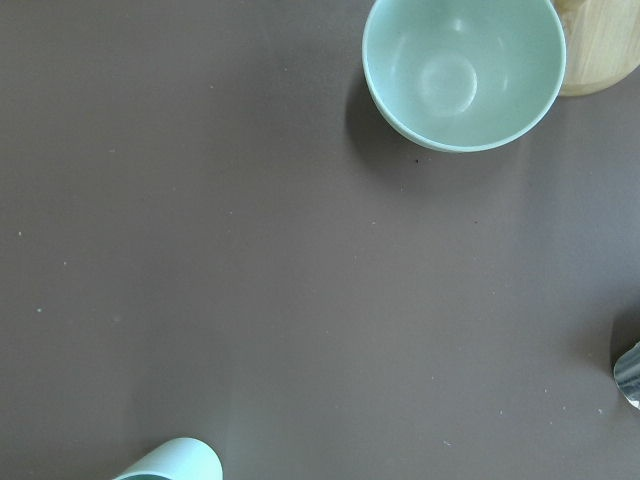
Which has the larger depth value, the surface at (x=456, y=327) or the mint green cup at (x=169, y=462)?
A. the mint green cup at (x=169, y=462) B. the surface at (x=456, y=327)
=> B
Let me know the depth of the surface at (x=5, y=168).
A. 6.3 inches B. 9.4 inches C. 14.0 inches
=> C
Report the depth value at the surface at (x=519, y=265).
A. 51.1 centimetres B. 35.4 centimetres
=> B
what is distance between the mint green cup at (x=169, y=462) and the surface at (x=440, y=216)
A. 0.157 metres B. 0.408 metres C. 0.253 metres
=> C
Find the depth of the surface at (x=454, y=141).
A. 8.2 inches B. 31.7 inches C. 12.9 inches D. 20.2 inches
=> C
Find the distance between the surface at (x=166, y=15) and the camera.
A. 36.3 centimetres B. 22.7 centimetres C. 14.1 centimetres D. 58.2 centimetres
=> A
